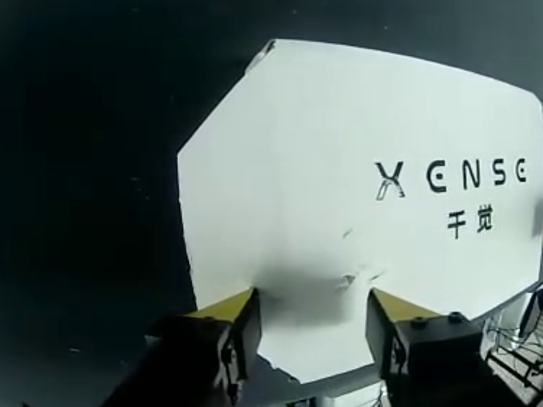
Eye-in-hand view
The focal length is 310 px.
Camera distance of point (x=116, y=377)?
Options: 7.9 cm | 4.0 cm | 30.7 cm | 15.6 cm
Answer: 15.6 cm
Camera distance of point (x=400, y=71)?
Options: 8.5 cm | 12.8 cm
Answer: 12.8 cm
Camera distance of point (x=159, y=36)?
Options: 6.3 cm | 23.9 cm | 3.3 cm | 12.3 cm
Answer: 12.3 cm
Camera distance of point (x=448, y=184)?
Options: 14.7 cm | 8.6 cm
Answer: 14.7 cm
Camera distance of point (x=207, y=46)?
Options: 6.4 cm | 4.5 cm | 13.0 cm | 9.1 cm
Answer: 13.0 cm
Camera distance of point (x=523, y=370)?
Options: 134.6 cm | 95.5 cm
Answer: 134.6 cm
